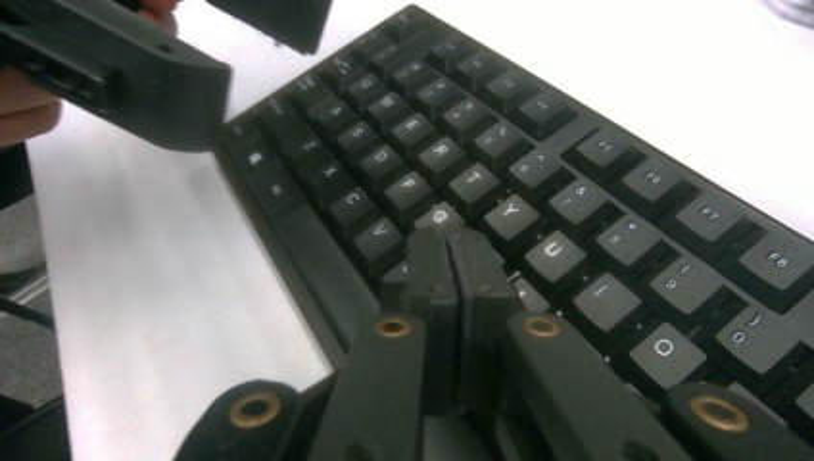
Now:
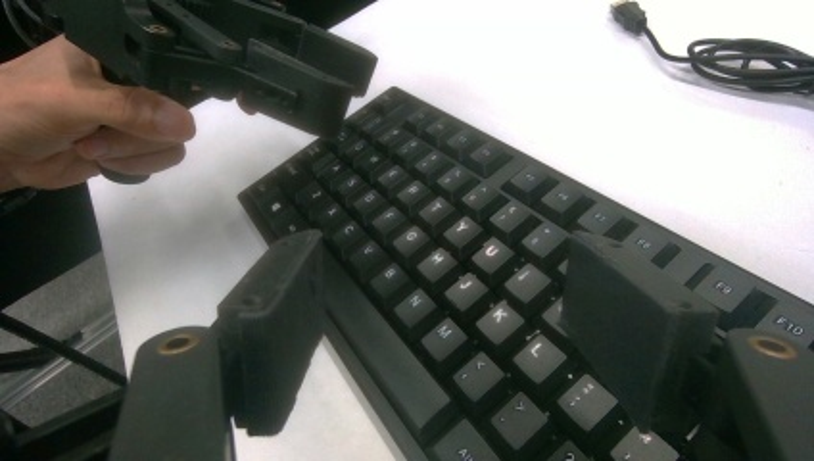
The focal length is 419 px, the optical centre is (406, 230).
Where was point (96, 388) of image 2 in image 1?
hidden
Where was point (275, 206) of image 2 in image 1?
[254, 157]
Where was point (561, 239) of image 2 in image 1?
[653, 240]
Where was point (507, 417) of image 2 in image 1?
out of view
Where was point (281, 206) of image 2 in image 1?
[262, 157]
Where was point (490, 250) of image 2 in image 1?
[551, 248]
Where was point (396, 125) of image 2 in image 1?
[416, 58]
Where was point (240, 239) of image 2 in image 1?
[209, 198]
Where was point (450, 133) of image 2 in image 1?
[491, 74]
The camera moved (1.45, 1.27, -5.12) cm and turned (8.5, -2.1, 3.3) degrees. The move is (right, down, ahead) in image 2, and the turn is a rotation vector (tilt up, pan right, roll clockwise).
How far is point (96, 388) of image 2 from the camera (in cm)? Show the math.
Match in image 1: hidden, so can't triangulate
Depth by eye ≈ 102.0 cm
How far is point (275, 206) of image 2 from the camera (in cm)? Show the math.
Match in image 1: (254, 157)
Lens distortion: small
Without the rotation = (254, 157) rotated by (-8.5, 2.1, -3.3) degrees = (271, 229)
Parallax in y = 229 - 206 = 23 px
Pixels from centre = 229 - 230 = -1 px
Depth = (focal length × move down - pixels from centre × move ahead) / parallax = (419 × 1.27 - (-1) × (-5.12)) / 23 = (532.13 - 5.12) / 23 = 527.01 / 23 = 22.9 cm
